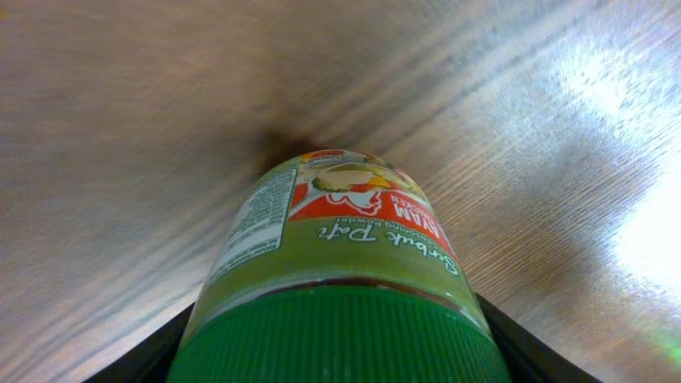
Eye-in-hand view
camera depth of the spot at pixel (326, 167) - 9.6 centimetres.
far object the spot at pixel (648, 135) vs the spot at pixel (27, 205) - The spot at pixel (648, 135).
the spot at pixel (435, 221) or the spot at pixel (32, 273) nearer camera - The spot at pixel (435, 221).
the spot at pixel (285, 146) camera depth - 12.3 centimetres.
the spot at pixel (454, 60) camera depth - 12.0 centimetres.
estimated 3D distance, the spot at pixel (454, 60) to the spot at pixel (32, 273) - 17.3 centimetres.
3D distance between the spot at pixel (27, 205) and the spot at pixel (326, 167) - 10.7 centimetres.
